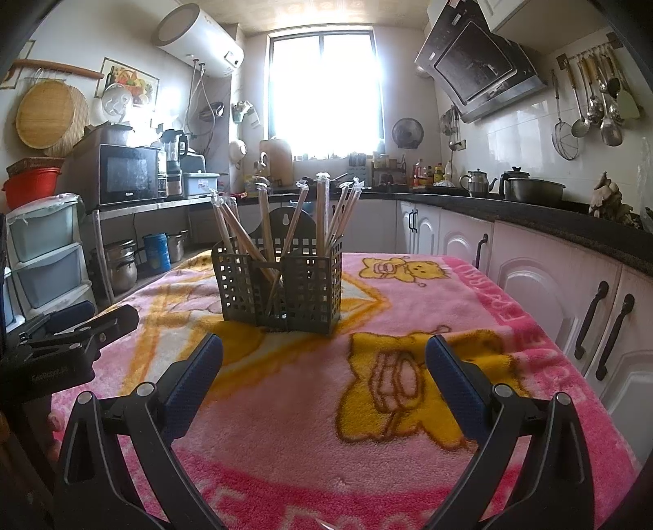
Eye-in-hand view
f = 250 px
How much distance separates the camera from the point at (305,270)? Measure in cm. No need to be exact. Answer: 30 cm
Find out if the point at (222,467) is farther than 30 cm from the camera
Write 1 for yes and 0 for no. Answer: 0
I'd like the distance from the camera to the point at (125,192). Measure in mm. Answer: 795 mm
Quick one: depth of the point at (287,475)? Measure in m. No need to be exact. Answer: 0.13 m
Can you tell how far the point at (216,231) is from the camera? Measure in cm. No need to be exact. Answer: 181 cm
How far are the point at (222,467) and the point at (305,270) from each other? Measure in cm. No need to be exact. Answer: 23 cm
